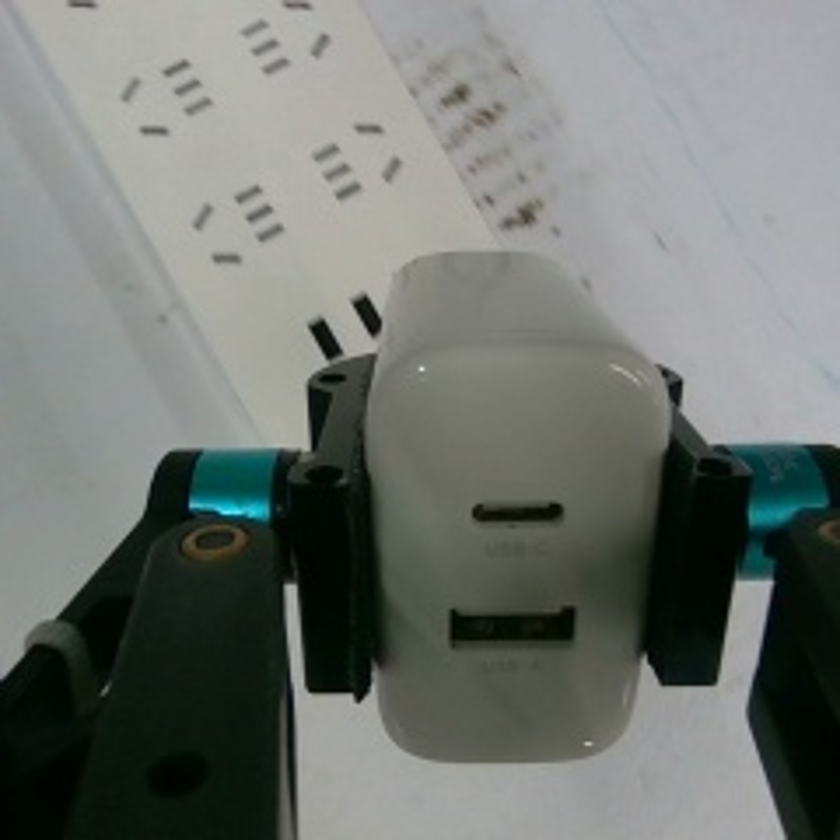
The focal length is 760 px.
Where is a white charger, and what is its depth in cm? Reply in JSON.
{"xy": [519, 404], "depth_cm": 8.0}
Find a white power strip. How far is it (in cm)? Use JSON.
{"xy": [239, 99], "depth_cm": 21.6}
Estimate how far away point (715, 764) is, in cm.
24.4
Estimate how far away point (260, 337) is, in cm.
21.2
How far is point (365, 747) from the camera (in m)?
0.24
